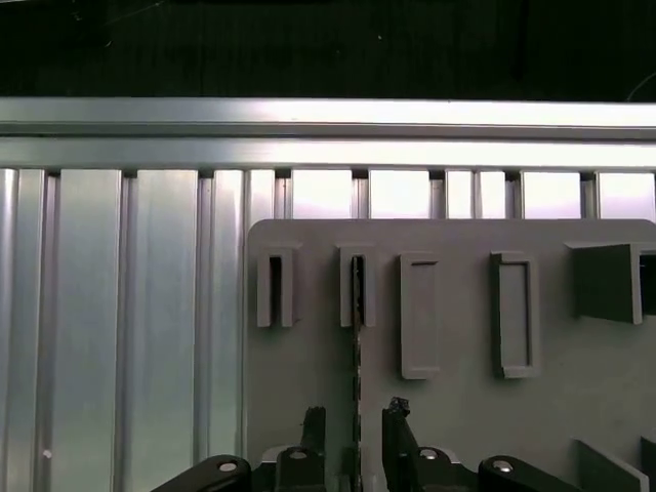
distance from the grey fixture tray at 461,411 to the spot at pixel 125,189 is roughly 8.0in
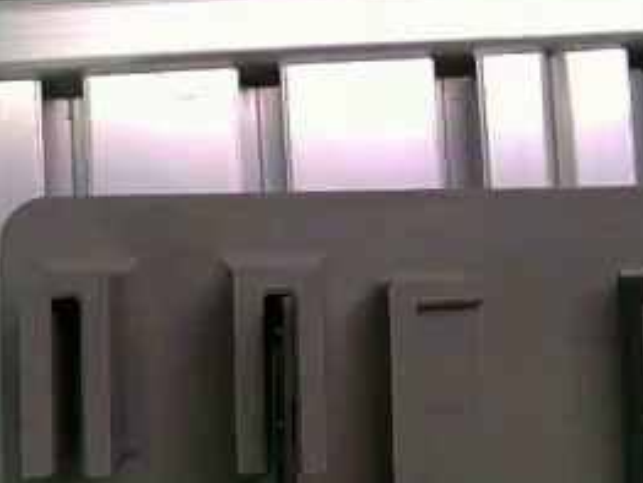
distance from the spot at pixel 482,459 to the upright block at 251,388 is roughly 1.8in
